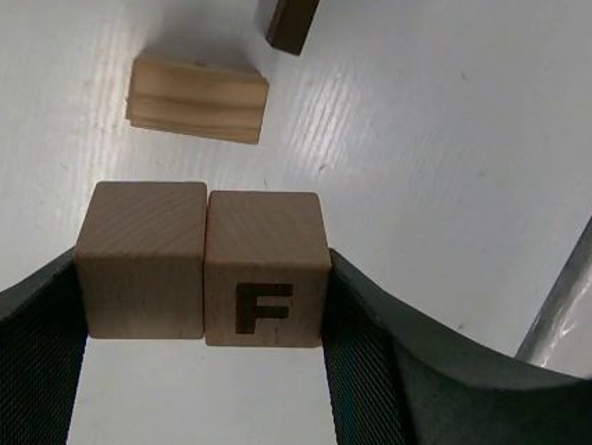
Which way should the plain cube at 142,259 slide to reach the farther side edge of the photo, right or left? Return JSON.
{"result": "right"}
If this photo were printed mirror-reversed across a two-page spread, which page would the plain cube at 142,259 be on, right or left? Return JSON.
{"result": "right"}
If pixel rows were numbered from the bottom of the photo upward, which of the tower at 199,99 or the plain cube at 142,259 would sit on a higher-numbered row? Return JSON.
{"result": "the tower"}
